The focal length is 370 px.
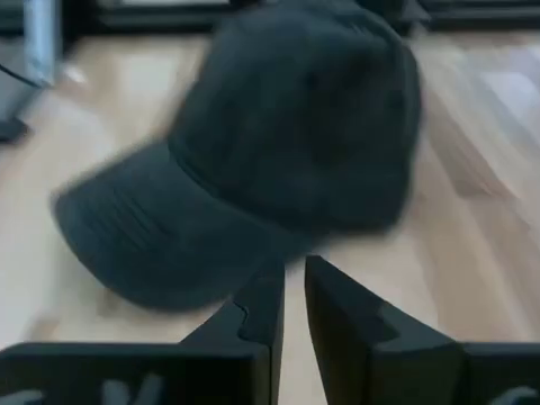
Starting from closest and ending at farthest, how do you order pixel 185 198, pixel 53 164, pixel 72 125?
pixel 185 198 → pixel 53 164 → pixel 72 125

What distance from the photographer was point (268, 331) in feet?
0.204

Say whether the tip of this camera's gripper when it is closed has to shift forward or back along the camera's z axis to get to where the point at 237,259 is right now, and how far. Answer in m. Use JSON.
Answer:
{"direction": "forward", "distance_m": 0.096}

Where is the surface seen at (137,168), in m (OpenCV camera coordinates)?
(-0.079, -0.020, 0.216)

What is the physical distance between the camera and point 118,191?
0.205 meters

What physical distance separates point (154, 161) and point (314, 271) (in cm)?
15.5

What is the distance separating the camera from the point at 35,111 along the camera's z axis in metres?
0.342

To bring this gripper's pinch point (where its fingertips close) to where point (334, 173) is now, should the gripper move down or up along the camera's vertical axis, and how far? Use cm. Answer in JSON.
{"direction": "up", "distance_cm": 3.6}

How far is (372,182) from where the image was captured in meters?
0.225

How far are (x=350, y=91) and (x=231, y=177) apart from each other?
0.283 feet

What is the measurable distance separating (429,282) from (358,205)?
61 millimetres

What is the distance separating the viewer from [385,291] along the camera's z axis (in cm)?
21.2

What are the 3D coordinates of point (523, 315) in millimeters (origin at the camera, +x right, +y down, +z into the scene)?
(139, 62, 202)

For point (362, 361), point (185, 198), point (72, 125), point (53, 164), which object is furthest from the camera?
point (72, 125)

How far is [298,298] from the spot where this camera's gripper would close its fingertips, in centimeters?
10.6

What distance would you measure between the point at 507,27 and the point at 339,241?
43.1cm

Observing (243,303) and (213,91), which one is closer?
(243,303)

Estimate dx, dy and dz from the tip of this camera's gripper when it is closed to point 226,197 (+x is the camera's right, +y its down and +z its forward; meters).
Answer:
(-0.032, -0.022, 0.098)

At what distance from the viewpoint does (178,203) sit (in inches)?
8.01

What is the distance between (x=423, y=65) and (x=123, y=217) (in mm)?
365

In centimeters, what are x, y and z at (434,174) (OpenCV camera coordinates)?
(12.6, -2.1, 28.2)

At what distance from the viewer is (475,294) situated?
0.211m

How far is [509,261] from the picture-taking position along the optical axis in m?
0.227

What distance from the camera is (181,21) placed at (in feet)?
1.500

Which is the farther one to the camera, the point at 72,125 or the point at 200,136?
the point at 72,125

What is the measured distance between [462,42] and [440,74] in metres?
0.097

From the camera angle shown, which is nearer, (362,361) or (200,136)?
(362,361)
